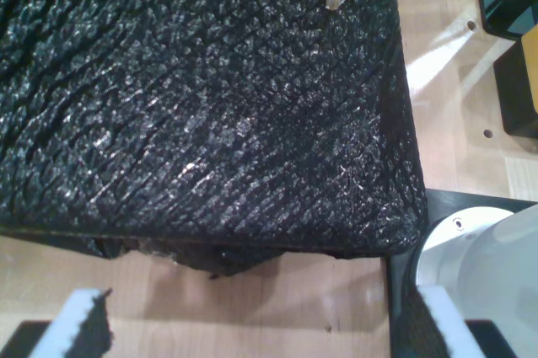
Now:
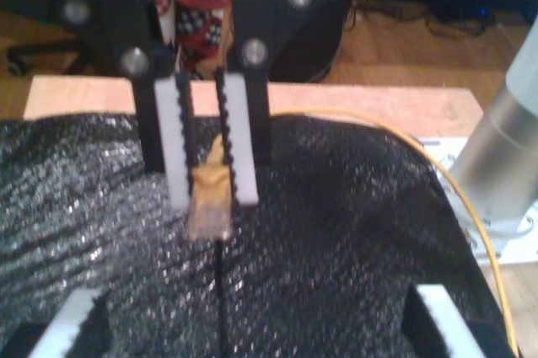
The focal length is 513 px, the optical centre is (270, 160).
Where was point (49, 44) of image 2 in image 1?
out of view
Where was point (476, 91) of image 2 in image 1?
out of view
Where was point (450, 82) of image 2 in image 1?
out of view
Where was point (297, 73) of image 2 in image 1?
out of view
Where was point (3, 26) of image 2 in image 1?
out of view
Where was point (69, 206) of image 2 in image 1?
out of view
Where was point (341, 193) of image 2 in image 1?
out of view
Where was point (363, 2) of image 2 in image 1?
out of view
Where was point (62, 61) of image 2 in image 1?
out of view
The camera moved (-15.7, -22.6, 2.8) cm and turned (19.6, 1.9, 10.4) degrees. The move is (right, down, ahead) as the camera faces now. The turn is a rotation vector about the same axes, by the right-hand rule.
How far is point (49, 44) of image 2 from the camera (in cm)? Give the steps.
Match in image 1: out of view, so can't triangulate
Estimated depth ≈ 169.1 cm
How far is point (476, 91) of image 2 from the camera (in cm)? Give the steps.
Match in image 1: out of view, so can't triangulate
Estimated depth ≈ 205.8 cm
